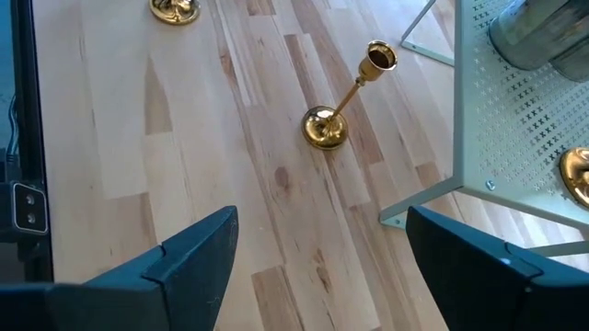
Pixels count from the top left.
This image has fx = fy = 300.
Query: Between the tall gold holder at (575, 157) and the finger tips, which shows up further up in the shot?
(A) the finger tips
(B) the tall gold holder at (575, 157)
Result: (B)
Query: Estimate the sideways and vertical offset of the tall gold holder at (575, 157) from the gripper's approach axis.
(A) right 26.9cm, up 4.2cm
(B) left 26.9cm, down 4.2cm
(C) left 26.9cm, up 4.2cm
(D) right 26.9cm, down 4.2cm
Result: (D)
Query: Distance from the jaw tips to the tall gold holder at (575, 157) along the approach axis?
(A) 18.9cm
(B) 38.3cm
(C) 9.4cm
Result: (A)
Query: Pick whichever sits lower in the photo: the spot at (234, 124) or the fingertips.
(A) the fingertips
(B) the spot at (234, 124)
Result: (A)
